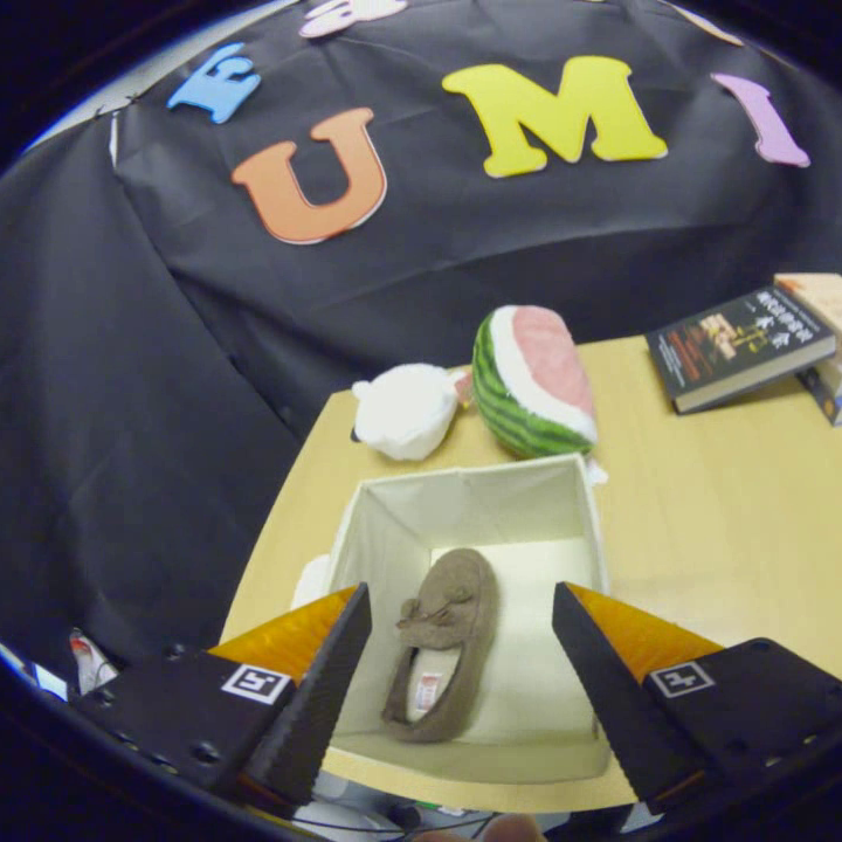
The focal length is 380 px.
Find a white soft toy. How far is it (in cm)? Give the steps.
Pixel: (405, 408)
Edges: (358, 404), (452, 418)
Span in pixels = sqrt((452 - 358)^2 + (418 - 404)^2) = 95 px
Actual span: about 13.5 cm
Depth = focal length * actual span / span in pixels = 380 * 13.5 / 95 = 54.0 cm
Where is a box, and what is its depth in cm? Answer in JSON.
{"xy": [384, 522], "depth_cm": 30.9}
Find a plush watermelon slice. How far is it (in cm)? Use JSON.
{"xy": [530, 379], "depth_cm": 41.5}
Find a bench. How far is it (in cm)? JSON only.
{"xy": [740, 526], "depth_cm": 31.2}
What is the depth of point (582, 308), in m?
0.70
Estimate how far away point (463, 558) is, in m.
0.34
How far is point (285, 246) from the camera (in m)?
0.63
